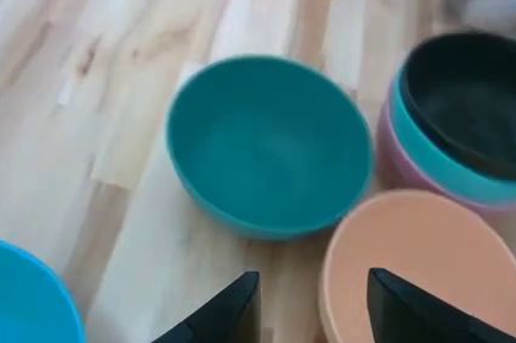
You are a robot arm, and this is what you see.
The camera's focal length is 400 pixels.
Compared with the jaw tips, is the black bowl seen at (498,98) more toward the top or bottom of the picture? Top
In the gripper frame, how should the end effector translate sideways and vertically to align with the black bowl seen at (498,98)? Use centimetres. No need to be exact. Right: 19 centimetres / up: 4 centimetres
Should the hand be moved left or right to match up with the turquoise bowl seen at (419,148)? Right
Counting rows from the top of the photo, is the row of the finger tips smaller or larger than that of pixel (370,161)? Larger
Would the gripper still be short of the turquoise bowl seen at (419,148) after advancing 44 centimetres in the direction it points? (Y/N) N
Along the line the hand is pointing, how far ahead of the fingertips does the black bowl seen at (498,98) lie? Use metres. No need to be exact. Roughly 0.27 metres
